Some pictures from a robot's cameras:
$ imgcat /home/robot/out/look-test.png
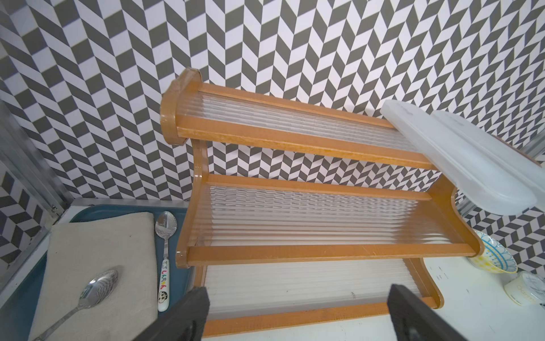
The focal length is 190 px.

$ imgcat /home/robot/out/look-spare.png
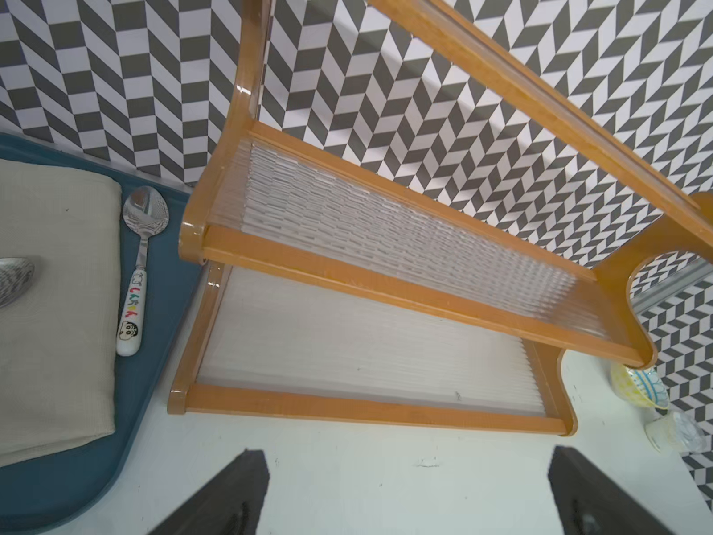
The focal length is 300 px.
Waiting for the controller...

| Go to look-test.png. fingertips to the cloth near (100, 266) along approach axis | 6in |
